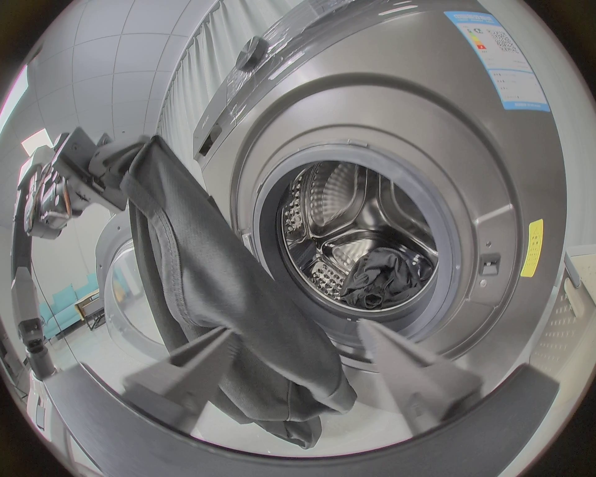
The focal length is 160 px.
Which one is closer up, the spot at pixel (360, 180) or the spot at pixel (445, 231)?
the spot at pixel (445, 231)
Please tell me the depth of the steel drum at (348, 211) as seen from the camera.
47.9 cm
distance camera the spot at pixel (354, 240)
50.5 cm
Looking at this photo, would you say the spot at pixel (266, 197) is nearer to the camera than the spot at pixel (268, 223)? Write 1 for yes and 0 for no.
1
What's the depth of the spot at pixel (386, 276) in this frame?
33.5 cm
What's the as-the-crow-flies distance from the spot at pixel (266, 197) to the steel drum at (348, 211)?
30.6 cm
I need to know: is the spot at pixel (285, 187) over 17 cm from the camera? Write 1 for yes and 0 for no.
1
